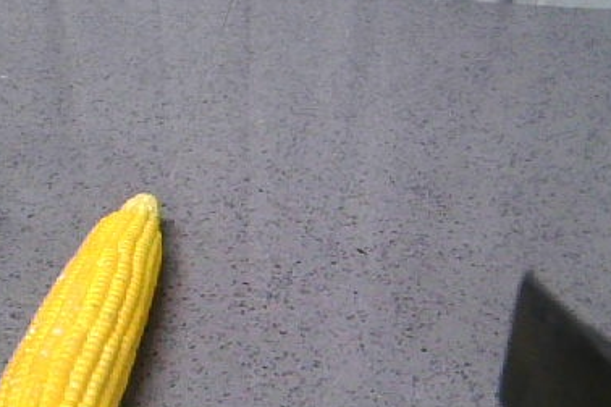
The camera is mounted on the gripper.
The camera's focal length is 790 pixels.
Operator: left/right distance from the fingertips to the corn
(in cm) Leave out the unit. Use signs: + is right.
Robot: -6.4
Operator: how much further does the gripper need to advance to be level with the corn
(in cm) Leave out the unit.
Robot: 19.2
